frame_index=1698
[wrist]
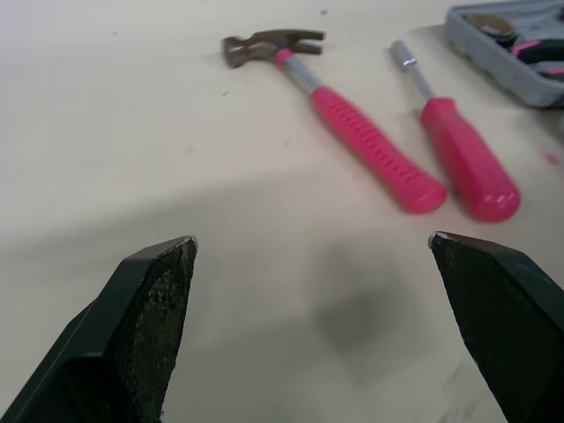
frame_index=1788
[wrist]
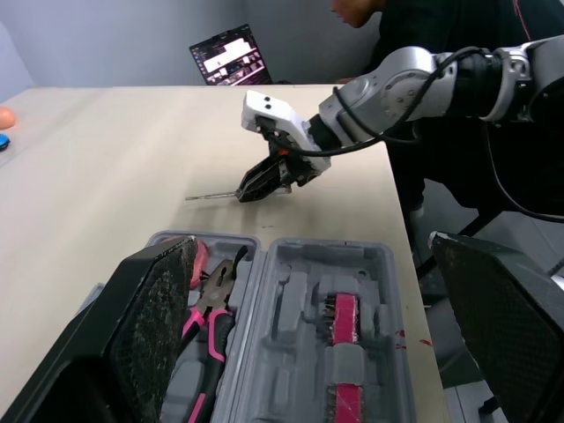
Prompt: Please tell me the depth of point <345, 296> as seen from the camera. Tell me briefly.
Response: 29.0 centimeters, roughly.

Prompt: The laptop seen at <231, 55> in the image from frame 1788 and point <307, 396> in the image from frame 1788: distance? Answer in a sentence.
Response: The distance is about 98.3 centimeters.

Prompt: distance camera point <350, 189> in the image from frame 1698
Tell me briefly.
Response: Depth: 16.7 centimeters.

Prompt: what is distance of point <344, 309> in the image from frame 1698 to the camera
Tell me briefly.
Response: Roughly 12.9 centimeters from the viewpoint.

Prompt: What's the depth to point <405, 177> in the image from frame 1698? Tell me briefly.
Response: Roughly 16.2 centimeters from the viewpoint.

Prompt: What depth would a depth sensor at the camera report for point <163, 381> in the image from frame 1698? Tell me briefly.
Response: Close to 7.5 centimeters.

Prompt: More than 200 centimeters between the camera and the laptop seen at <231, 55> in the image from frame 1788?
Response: No

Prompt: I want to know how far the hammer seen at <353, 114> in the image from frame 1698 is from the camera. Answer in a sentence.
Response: The hammer seen at <353, 114> in the image from frame 1698 sits about 18.7 centimeters away.

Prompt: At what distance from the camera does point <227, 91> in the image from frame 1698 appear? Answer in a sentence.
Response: The depth is 20.9 centimeters.

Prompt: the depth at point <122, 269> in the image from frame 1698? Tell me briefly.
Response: Maybe 7.2 centimeters.

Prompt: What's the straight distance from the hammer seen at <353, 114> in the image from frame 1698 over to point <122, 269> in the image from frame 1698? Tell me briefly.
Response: Straight line: 14.9 centimeters.

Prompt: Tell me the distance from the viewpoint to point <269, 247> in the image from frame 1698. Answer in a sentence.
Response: I'd estimate 14.1 centimeters.

